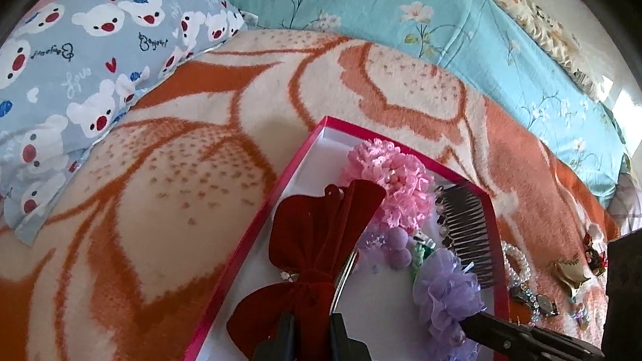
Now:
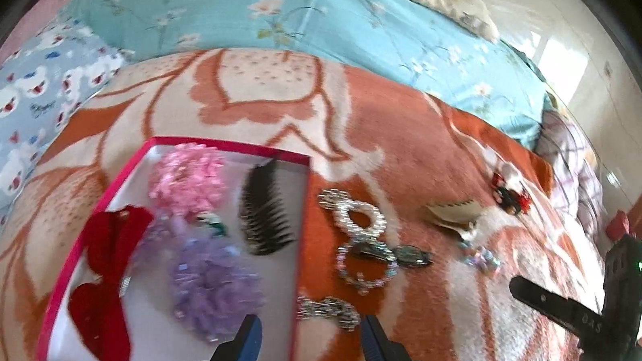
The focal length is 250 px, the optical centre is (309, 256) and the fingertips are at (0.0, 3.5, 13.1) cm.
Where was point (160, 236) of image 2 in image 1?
[374, 246]
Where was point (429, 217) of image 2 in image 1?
[555, 271]
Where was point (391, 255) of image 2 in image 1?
[535, 303]
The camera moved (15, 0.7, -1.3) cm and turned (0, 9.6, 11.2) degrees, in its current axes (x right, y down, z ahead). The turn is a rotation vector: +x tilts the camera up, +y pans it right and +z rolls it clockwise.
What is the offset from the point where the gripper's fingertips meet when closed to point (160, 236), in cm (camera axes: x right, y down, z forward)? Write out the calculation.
Match in image 1: (374, 246)
Lens distortion: too large to triangulate
Depth ≈ 19.2 cm
Right of the camera ≈ -13.2 cm
Down from the camera ≈ -1.8 cm
Offset = (right, down, depth) - fingertips = (-13.2, -1.8, 19.2) - (0.0, 3.5, 13.1) = (-13.2, -5.3, 6.1) cm
If I closed now, would that point be between the fingertips? no
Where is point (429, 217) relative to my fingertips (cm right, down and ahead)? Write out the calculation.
Match in image 1: (555, 271)
Lens distortion: too large to triangulate
Depth ≈ 28.4 cm
Right of the camera ≈ 14.9 cm
Down from the camera ≈ -5.0 cm
Offset = (right, down, depth) - fingertips = (14.9, -5.0, 28.4) - (0.0, 3.5, 13.1) = (14.9, -8.5, 15.3) cm
If I closed now, would that point be between the fingertips? no
